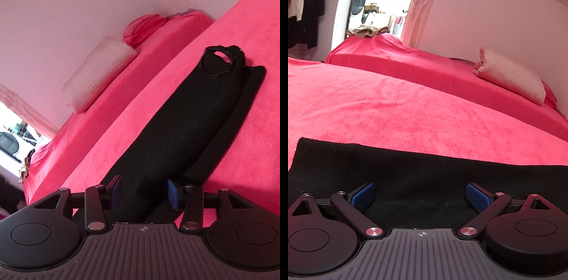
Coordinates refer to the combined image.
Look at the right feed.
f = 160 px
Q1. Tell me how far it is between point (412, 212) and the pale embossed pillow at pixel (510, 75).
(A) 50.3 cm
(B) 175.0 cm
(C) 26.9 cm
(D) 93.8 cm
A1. (D)

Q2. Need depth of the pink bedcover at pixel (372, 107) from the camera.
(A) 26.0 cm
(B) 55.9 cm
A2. (A)

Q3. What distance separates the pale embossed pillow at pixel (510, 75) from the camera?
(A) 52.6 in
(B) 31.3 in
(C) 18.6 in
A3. (B)

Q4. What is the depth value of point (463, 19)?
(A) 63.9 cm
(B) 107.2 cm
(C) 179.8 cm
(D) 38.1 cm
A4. (B)

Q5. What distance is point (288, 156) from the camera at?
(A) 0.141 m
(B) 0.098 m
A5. (A)

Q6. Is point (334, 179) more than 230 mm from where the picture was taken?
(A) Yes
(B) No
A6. (B)

